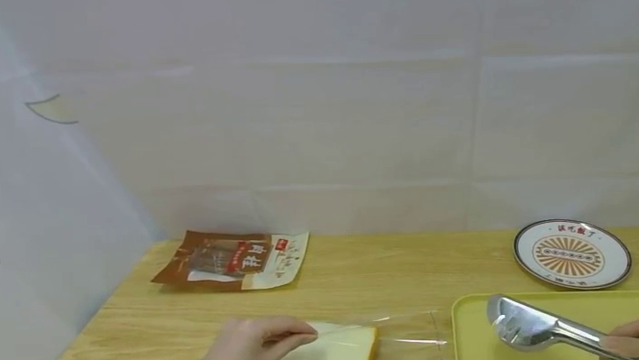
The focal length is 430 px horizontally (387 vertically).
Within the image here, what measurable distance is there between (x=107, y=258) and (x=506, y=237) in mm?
582

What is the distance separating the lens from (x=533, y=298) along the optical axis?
0.507m

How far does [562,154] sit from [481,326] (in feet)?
0.987

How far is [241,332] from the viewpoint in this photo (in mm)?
392

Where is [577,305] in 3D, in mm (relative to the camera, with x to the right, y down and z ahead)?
(326, 178, 479)

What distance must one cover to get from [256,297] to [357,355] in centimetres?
20.2

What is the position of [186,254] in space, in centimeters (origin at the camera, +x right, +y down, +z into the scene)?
(-19.5, 12.8, 71.8)

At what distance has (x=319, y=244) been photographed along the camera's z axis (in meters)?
0.712

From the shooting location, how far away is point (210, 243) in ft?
2.405

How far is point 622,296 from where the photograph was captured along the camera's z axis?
48.7 centimetres

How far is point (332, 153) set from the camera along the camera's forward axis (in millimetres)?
622

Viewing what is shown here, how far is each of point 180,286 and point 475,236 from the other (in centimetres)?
44.5

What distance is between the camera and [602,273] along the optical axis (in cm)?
53.3

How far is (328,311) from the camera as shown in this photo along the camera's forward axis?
56.8cm

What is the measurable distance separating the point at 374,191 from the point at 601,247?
37.4cm

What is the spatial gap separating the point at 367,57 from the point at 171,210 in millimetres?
411

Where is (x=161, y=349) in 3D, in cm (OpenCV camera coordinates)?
(-18.6, 22.8, 56.4)

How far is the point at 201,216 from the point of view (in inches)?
29.44
